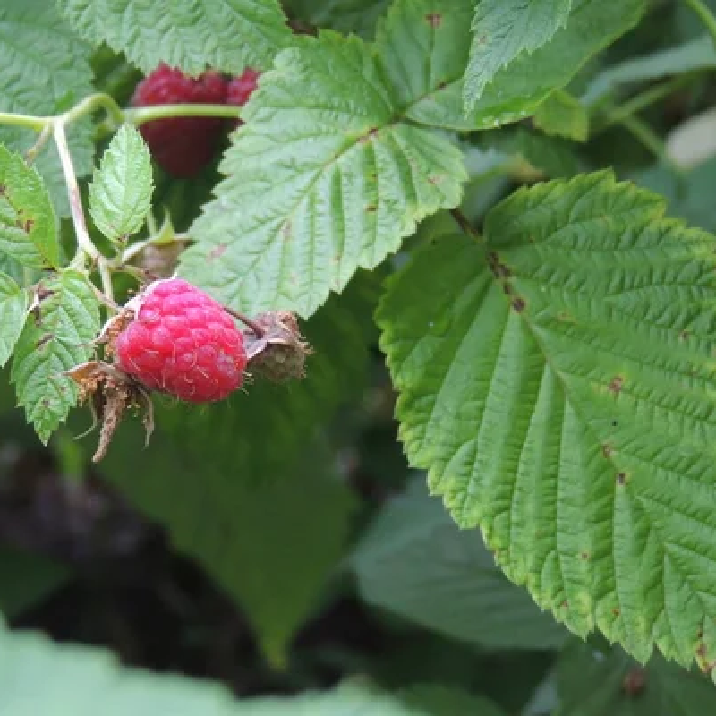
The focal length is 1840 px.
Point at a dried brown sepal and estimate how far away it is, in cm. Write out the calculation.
Pixel: (110, 400)
Endpoints: (88, 362), (149, 437)
Span in the image = √((149 − 88)² + (437 − 362)²) = 97 px
Physical span ≈ 1.2 cm
Depth = focal length × physical span ÷ span in the image = 1840 × 1.2 ÷ 97 = 22.8 cm
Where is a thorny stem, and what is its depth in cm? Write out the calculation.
Pixel: (79, 206)
Endpoints: (54, 122), (106, 292)
Span in the image = √((106 − 54)² + (292 − 122)²) = 178 px
Physical span ≈ 2.4 cm
Depth = focal length × physical span ÷ span in the image = 1840 × 2.4 ÷ 178 = 24.8 cm
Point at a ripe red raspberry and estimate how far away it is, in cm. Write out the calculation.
Pixel: (181, 342)
Endpoints: (129, 303), (238, 387)
Span in the image = √((238 − 129)² + (387 − 303)²) = 138 px
Physical span ≈ 1.8 cm
Depth = focal length × physical span ÷ span in the image = 1840 × 1.8 ÷ 138 = 24.0 cm
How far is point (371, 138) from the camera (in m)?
0.275
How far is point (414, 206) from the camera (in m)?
0.264
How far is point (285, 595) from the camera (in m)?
0.387
